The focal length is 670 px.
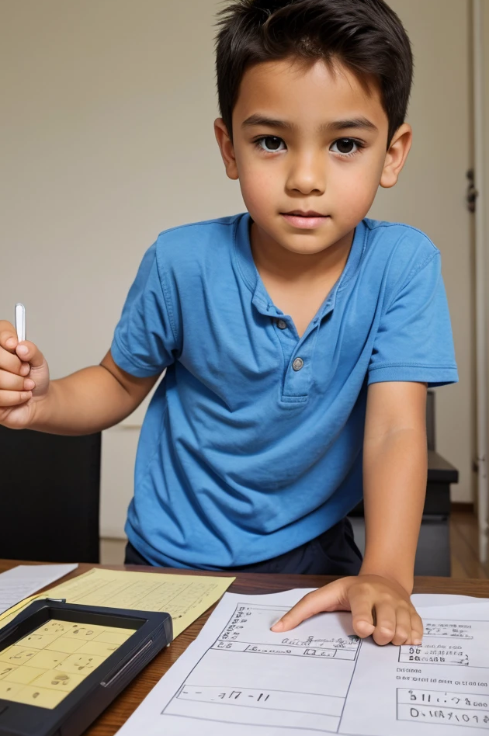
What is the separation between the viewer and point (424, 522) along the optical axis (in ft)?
4.65

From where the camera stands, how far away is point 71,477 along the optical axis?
0.96 m

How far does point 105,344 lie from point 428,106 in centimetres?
164

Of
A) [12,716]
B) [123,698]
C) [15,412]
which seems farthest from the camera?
[15,412]

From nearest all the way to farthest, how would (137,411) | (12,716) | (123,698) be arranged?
(12,716)
(123,698)
(137,411)

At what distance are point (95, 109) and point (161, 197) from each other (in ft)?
1.54

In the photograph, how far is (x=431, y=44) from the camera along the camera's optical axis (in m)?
2.72

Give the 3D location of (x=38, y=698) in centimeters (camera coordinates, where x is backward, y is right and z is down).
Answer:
(-34, -10, 17)

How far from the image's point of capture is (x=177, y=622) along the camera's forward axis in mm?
490

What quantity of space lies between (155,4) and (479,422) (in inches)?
83.6

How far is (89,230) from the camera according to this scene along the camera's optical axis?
281 centimetres

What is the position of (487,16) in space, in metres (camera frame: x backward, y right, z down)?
(-2.34, 0.85, -1.23)

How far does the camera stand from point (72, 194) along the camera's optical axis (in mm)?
2829

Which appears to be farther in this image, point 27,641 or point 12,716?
point 27,641

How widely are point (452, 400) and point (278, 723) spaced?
259cm

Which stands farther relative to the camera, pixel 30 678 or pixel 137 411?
pixel 137 411

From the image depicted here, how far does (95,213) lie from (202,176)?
0.47 meters

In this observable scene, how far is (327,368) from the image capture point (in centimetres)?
78

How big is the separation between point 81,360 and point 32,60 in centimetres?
130

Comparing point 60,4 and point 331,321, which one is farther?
point 60,4

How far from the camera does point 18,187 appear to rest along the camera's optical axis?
288 cm

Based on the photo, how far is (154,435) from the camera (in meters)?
0.92

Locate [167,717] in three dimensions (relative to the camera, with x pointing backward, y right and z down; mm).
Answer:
(-354, -41, 184)
